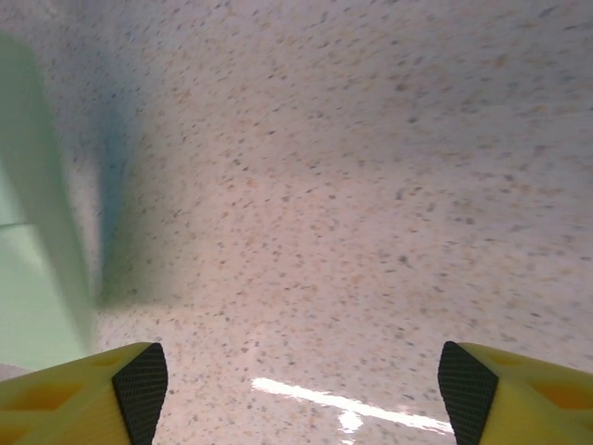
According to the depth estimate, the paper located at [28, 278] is 7 in from the camera.
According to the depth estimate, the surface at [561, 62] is 6 in from the camera.
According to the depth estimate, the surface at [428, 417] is 7 in from the camera.
